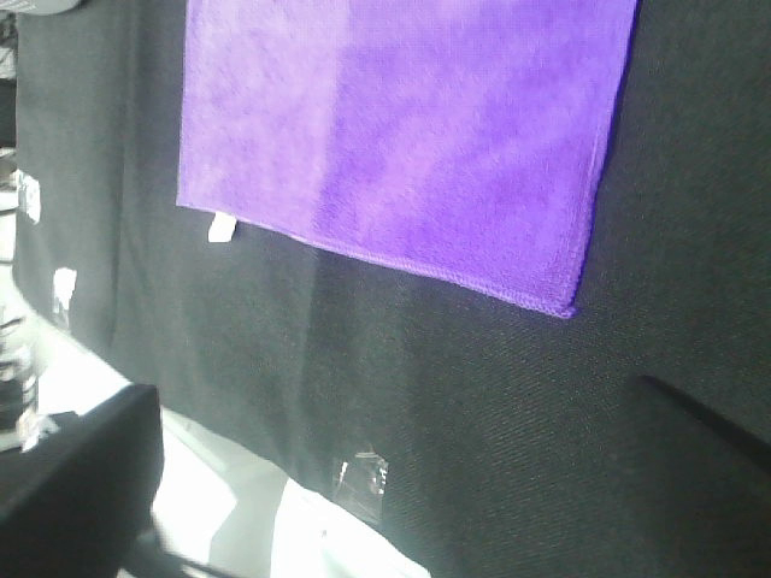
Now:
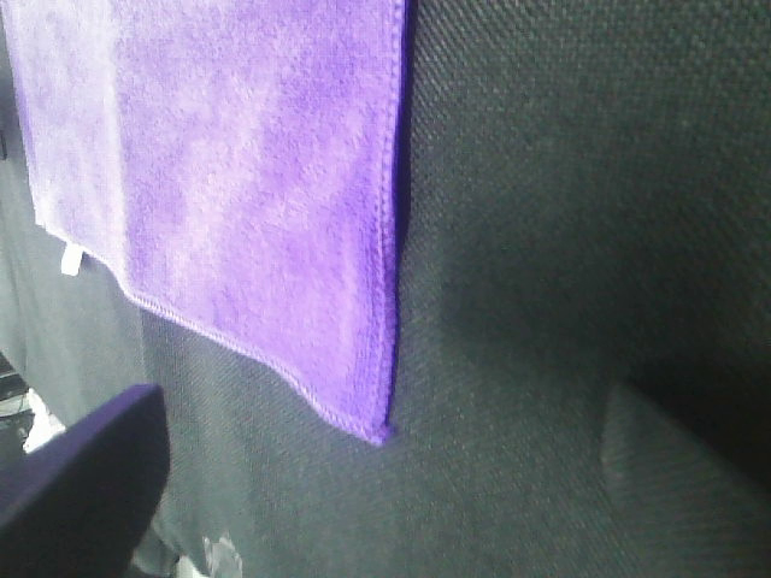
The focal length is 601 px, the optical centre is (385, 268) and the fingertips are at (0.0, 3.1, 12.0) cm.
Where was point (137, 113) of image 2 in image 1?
[355, 99]
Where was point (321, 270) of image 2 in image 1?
[526, 197]
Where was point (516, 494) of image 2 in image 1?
[687, 338]
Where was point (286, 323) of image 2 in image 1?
[479, 245]
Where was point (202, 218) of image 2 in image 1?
[405, 173]
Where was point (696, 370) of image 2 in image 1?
out of view
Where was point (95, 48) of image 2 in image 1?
[311, 54]
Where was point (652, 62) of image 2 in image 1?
out of view
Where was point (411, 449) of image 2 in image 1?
[593, 322]
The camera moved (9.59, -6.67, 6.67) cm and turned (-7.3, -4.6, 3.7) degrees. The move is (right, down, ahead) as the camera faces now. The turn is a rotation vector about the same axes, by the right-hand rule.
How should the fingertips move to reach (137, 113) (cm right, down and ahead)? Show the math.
Match in image 1: (355, 99)
Lens distortion: small
Without the rotation = (355, 99) rotated by (7.3, 4.6, -3.7) degrees = (389, 14)
Disparity in x = 389 - 137 = 252 px
Pixels from centre = 389 - 385 = 4 px
Depth = (focal length × move right - pixels from centre × move ahead) / disparity = (601 × 9.59 - 4 × 6.67) / 252 = (5763.59 - 26.68) / 252 = 5736.91 / 252 = 22.8 cm
Right of the camera = (x - centre x) × depth / focal length = (137 - 385) × 22.8 / 601 = -9.4 cm
Down from the camera = (y - centre y) × depth / focal length = (113 - 268) × 22.8 / 601 = -5.9 cm
From the fingertips = (right, down, depth) - fingertips = (-9.4, -5.9, 22.8) - (0.0, 3.1, 12.0) = (-9.4, -9.0, 10.8) cm
If I closed now, would that point be between the fingertips? no
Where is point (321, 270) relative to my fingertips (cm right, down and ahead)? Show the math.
Match in image 1: (526, 197)
Lens distortion: small
Without the rotation = (526, 197) rotated by (7.3, 4.6, -3.7) degrees = (575, 104)
Disparity in x = 575 - 321 = 254 px
Pixels from centre = 575 - 385 = 190 px
Depth = (focal length × move right - pixels from centre × move ahead) / disparity = (601 × 9.59 - 190 × 6.67) / 254 = (5763.59 - 1267.3) / 254 = 4496.29 / 254 = 17.7 cm
Right of the camera = (x - centre x) × depth / focal length = (321 - 385) × 17.7 / 601 = -1.9 cm
Down from the camera = (y - centre y) × depth / focal length = (270 - 268) × 17.7 / 601 = 0.1 cm
From the fingertips = (right, down, depth) - fingertips = (-1.9, 0.1, 17.7) - (0.0, 3.1, 12.0) = (-1.9, -3.0, 5.7) cm
If I closed now, would that point be between the fingertips? no
